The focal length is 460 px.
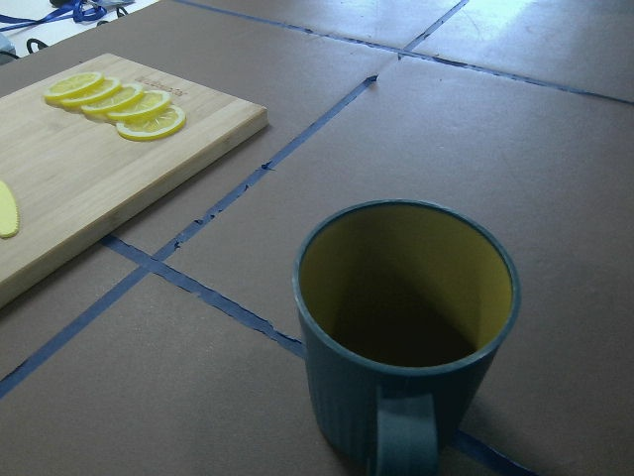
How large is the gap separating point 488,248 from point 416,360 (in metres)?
0.084

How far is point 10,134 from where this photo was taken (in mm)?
403

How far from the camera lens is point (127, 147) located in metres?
0.383

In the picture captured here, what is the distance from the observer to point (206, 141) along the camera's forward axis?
385 millimetres

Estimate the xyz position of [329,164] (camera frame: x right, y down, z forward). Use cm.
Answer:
(1.0, -6.4, 38.4)

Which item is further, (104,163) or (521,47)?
(521,47)

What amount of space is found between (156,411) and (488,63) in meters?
0.479

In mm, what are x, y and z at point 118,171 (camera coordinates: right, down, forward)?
(-155, -54, 359)

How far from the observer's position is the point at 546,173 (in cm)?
36.7

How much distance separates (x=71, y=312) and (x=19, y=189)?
12.8 centimetres

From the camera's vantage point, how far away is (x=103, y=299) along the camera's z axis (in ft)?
0.941

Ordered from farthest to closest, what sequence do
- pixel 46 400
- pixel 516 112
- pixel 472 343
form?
pixel 516 112 → pixel 46 400 → pixel 472 343

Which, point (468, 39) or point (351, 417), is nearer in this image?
point (351, 417)

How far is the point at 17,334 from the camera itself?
10.63 inches

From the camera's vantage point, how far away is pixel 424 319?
230 mm

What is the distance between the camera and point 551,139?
1.316 ft

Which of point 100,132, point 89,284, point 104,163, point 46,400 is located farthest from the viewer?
point 100,132

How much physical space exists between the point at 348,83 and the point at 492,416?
0.364 m

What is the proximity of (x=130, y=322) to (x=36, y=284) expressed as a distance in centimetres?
7.7

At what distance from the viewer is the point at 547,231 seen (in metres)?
0.320

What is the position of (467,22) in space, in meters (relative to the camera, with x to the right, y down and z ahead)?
(0.195, -0.285, 0.600)

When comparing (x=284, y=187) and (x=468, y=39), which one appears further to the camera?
(x=468, y=39)

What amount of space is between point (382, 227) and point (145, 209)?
0.215m
